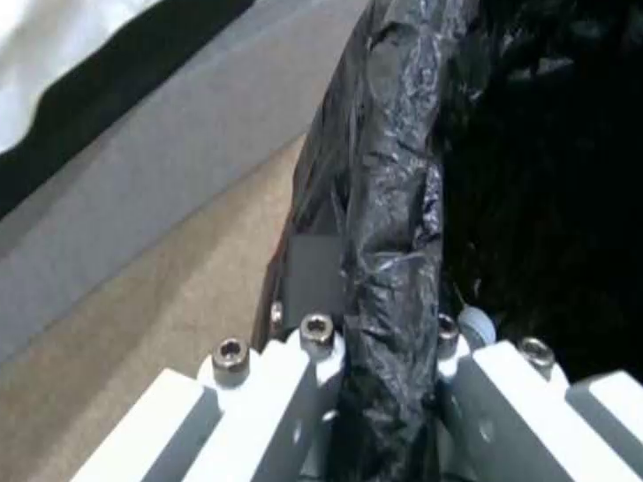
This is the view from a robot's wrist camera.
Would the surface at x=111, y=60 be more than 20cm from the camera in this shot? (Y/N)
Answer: Y
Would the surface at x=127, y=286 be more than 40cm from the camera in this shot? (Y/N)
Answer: Y
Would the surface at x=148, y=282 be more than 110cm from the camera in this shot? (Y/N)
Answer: N
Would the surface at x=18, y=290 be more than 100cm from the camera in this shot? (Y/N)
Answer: N
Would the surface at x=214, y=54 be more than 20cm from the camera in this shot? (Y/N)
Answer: Y
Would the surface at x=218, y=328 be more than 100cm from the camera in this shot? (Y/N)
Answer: N
